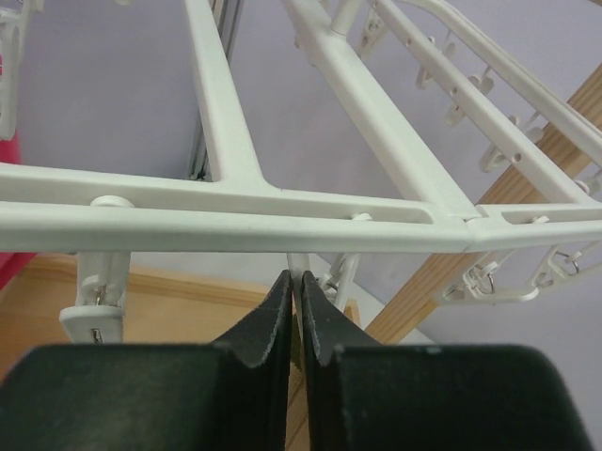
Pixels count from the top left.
Compute the depth of the spot at pixel (593,130) in camera coordinates. Give it in centimeters. Return JSON. Answer: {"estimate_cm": 25.7}
Compute the depth of the spot at pixel (378,332) in camera coordinates. Give it in centimeters. Return JSON. Answer: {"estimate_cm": 50.4}
Compute the depth of the spot at pixel (99,72) in camera coordinates. Give it in centimeters. Return JSON. Answer: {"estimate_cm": 50.7}
Compute the depth of the spot at pixel (80,111) in camera coordinates. Give it in centimeters. Return JSON. Answer: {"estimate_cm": 52.1}
Compute the depth of the spot at pixel (130,129) in camera coordinates. Give it in centimeters. Return JSON. Answer: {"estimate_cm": 62.5}
Compute the depth of the spot at pixel (275,402) in camera coordinates. Give it in centimeters. Return JSON. Answer: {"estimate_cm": 6.7}
